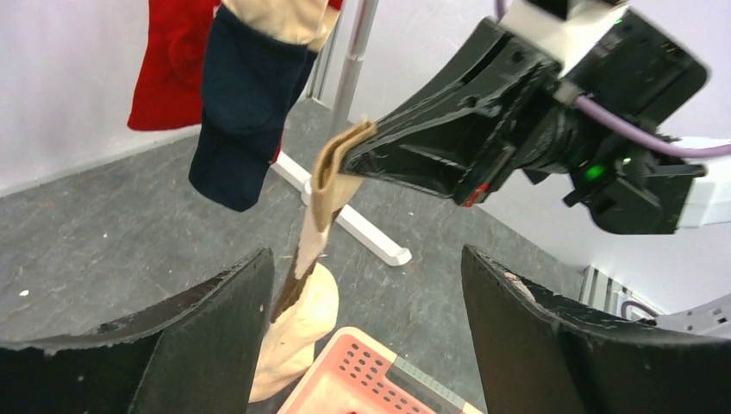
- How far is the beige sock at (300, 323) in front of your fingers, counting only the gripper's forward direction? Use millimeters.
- 41 mm
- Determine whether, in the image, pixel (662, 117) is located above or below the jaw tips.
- above
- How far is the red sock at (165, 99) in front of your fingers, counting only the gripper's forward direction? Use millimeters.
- 263 mm
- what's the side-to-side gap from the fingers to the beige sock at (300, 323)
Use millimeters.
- left: 56 mm
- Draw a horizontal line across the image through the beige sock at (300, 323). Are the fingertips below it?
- no
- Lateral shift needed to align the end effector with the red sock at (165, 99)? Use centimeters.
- left: 21.7 cm
